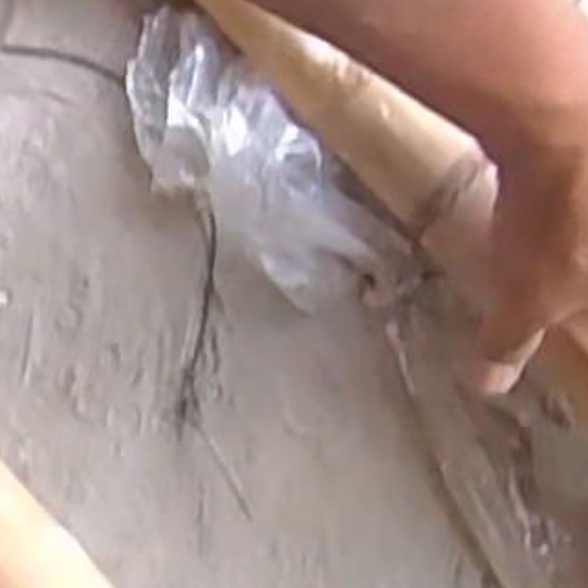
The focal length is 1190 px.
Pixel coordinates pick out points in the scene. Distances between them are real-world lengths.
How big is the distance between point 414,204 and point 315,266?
0.058m

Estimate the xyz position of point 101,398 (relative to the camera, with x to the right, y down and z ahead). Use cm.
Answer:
(-9.5, 5.2, 58.9)

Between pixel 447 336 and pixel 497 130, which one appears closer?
pixel 497 130

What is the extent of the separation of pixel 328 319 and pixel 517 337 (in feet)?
0.453

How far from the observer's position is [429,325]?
607 millimetres

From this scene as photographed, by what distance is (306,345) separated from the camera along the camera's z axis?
60.3cm

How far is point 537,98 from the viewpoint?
36.3 cm

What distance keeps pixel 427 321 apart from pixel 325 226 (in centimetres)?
8.0

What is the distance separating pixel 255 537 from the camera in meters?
0.580

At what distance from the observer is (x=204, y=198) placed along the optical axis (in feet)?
1.909

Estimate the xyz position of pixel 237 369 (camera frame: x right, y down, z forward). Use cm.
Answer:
(-2.9, 3.7, 60.2)

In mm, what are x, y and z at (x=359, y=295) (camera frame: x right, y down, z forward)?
(33, 1, 606)

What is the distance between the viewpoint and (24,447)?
57.5cm

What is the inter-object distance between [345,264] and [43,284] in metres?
0.152

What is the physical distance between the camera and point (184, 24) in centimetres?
59.2

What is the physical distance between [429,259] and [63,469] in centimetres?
20.7

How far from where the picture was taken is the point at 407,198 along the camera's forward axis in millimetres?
569

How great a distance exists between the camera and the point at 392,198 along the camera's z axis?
22.57 inches

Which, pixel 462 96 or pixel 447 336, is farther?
pixel 447 336

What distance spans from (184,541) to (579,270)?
9.58 inches

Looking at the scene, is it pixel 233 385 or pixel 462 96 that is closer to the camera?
pixel 462 96
